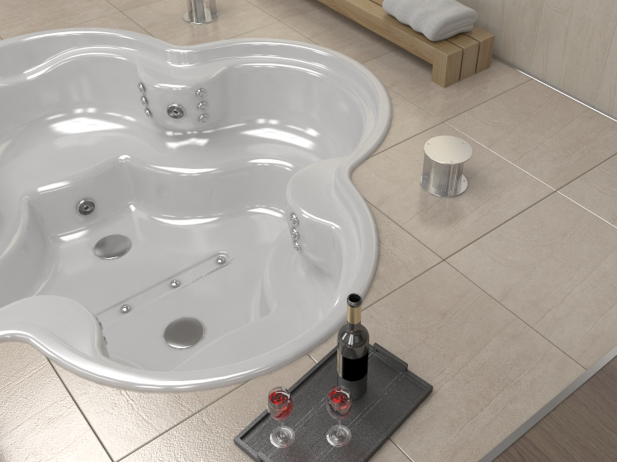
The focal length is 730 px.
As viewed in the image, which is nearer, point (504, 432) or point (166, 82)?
point (504, 432)

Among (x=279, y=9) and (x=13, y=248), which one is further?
(x=279, y=9)

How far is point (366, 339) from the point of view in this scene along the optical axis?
5.21 ft

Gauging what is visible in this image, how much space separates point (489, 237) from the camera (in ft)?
6.95

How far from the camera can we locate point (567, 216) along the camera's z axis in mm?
2177

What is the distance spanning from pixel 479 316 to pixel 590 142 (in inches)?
37.0

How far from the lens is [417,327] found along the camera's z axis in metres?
1.87

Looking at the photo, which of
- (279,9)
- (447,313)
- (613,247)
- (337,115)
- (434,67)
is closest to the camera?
(447,313)

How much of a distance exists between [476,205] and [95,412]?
48.3 inches

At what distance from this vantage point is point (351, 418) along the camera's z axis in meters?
1.67

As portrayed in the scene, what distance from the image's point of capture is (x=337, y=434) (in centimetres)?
163

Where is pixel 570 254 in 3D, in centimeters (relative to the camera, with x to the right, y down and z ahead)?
(75, 7, 206)

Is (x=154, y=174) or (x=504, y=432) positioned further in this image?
(x=154, y=174)

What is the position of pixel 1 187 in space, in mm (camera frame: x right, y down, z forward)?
(-1212, -173, 2971)

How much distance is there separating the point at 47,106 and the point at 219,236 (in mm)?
935

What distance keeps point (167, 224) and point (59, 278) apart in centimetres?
48

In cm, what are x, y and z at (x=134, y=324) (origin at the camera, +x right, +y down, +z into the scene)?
(-64, 34, 275)

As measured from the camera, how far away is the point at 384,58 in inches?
115

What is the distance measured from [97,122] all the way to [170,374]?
180cm

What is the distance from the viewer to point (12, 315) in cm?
200

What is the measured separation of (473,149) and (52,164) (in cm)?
173

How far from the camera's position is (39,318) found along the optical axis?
1992 mm

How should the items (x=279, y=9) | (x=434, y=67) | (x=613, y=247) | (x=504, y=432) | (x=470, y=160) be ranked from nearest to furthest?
1. (x=504, y=432)
2. (x=613, y=247)
3. (x=470, y=160)
4. (x=434, y=67)
5. (x=279, y=9)
